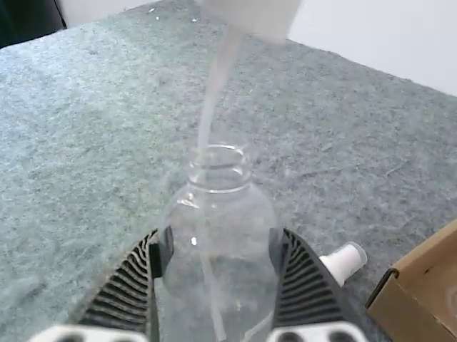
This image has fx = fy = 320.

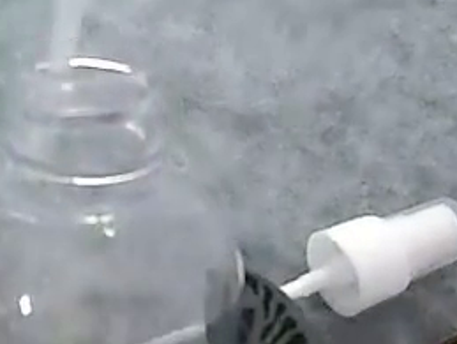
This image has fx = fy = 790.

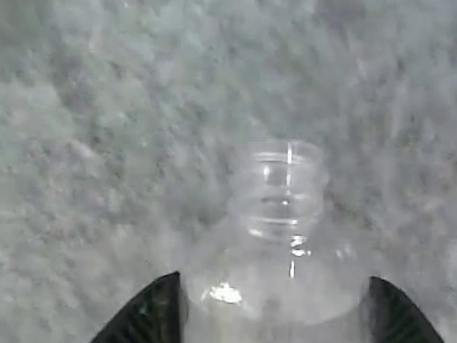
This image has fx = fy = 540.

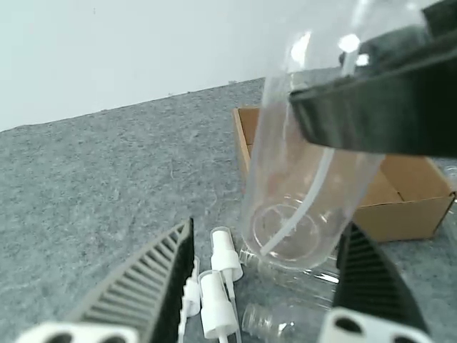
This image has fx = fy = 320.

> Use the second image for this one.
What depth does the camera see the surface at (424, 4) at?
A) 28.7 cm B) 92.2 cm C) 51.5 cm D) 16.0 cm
A
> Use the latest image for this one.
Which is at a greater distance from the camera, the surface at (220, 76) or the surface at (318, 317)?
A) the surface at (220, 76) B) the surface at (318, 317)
A
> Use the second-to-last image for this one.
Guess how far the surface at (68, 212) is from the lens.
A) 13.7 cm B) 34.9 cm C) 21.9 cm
A
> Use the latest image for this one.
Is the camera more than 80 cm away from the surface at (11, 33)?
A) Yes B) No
B
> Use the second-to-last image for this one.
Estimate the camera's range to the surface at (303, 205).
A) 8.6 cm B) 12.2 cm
B
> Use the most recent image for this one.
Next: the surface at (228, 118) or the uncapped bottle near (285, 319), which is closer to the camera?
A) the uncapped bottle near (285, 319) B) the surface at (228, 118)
A
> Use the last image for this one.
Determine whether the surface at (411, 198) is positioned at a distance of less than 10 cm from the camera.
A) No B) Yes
A
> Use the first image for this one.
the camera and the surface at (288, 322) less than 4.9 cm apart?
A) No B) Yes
A
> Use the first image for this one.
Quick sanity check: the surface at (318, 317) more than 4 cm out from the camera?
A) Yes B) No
A
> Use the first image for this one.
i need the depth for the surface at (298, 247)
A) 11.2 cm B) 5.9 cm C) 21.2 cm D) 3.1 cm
A
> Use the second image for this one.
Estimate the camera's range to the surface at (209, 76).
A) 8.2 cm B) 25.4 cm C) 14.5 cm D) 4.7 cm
B
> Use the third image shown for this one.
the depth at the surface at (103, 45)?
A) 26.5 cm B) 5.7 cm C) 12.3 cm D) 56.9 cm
C
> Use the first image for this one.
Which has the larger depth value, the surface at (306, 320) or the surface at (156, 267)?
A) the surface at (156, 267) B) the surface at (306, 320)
A
